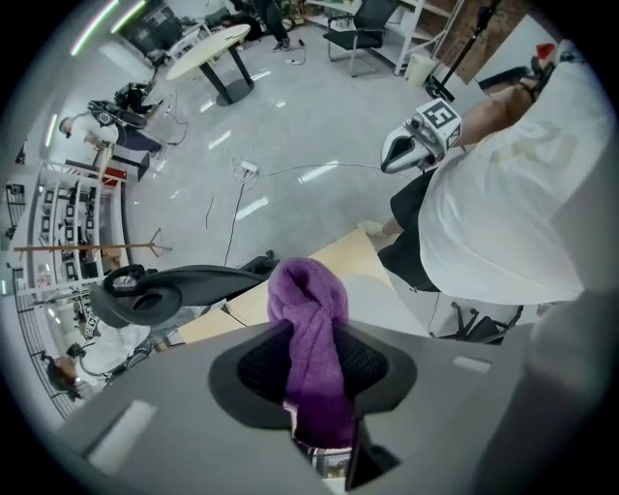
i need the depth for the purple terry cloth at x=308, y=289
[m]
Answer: Somewhere near 0.103 meters.
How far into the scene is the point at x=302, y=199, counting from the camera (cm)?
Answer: About 124.0 centimeters from the camera.
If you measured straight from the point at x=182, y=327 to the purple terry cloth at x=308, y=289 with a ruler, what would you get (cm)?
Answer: Estimated: 88.8 centimeters.
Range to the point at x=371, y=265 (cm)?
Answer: Depth: 45.6 centimeters.
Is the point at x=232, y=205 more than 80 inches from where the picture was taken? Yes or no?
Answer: no
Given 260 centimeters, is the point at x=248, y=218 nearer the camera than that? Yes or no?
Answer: yes
